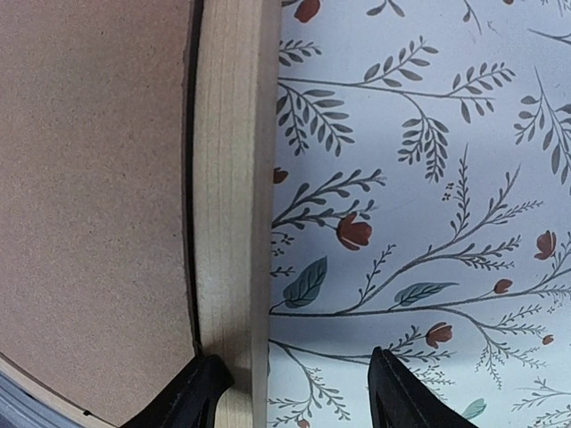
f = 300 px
1. Find: distance between gripper tips and the wood strip at pixel column 235, row 119.
That's about 3.2 inches.
